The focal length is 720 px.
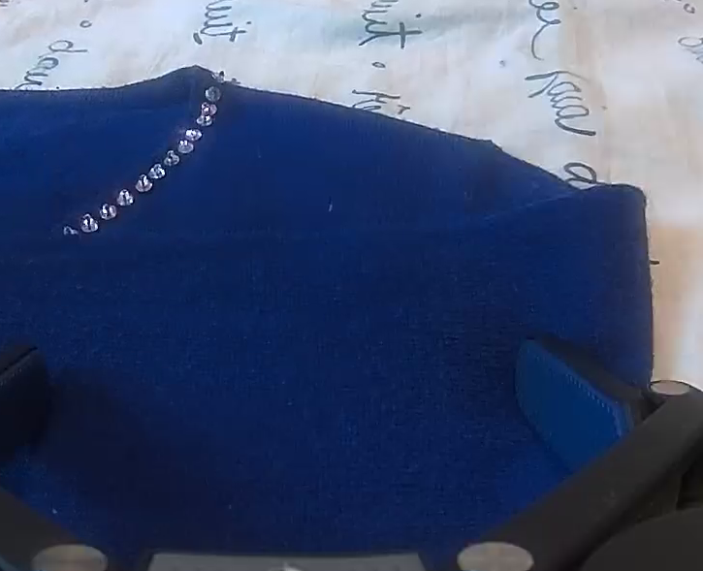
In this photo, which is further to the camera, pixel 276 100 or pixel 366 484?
pixel 276 100

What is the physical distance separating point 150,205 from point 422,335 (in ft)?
0.288

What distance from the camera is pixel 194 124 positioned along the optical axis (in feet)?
0.721

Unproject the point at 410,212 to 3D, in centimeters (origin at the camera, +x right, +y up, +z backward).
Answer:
(1.5, 1.9, -18.8)

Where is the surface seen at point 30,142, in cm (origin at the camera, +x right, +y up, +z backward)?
(-10.5, 4.5, -21.8)

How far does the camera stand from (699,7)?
280mm

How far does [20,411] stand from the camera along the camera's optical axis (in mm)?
113

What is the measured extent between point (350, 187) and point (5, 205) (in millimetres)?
102

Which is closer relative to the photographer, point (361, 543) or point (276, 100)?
point (361, 543)

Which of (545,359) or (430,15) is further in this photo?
(430,15)

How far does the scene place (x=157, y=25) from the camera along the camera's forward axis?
0.928ft

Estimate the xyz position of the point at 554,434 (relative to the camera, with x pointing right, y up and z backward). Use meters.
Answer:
(0.035, -0.026, -0.119)

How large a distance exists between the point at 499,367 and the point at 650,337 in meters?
0.039

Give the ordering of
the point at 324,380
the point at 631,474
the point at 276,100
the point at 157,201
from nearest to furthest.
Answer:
the point at 631,474
the point at 324,380
the point at 157,201
the point at 276,100

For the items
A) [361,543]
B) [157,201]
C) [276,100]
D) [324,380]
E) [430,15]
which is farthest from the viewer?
[430,15]

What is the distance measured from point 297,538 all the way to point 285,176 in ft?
0.364

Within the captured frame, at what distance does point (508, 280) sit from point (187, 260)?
0.244 feet

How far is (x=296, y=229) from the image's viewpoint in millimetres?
185

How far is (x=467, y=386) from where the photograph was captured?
14.1 centimetres

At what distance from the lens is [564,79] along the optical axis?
237 mm

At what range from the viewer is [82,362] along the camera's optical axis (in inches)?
5.97

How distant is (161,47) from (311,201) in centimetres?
12.1

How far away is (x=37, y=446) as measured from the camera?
128mm
